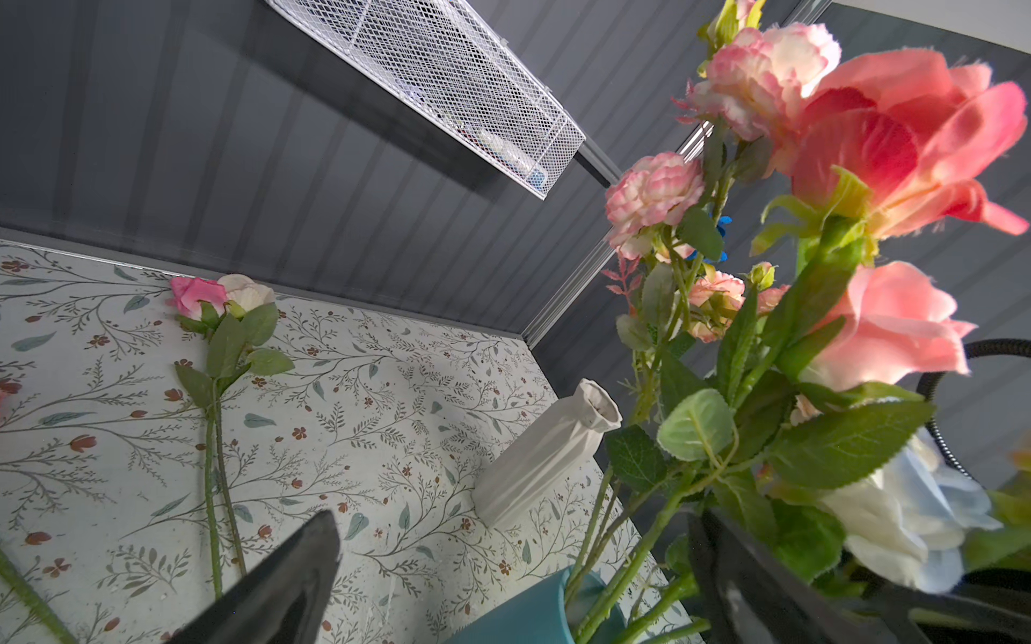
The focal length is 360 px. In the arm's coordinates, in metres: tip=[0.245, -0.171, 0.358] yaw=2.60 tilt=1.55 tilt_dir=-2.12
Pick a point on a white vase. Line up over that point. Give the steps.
White vase: at (549, 454)
Going straight down, the gripper lands: below the image
Offset right in the image ≈ 0.191 m
Offset up in the image ≈ 0.271 m
Image right, in the arm's axes = (cos(yaw), sin(yaw)) = (cos(2.60), sin(2.60)) = (-0.857, 0.516)
Image up, in the arm's axes = (-sin(yaw), cos(yaw)) = (-0.516, -0.857)
Move = offset right × image right + offset up × image up = 0.191 × (-0.857, 0.516) + 0.271 × (-0.516, -0.857) = (-0.304, -0.134) m
Goal = tip + move = (0.245, -0.171) + (-0.304, -0.134) = (-0.059, -0.305) m
Length of the move = √((-0.304)² + (-0.134)²) = 0.332 m
Lined up to begin with (within 0.02 m)? 0.332 ≥ 0.02, so no
